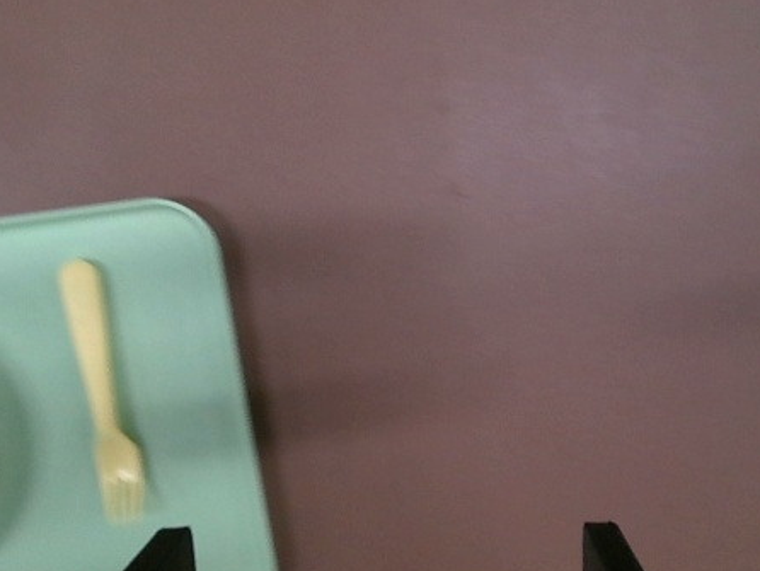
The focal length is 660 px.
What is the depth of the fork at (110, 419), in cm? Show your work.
Actual size ≈ 16.3 cm
Edge pixels: (78, 259), (130, 520)
Size in the image = √((130 − 78)² + (520 − 259)²) = 266 px
Depth = focal length × actual size ÷ size in the image = 660 × 16.3 ÷ 266 = 40.4 cm
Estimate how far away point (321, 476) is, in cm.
40.9
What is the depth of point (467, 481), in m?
0.413
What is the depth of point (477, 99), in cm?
37.8
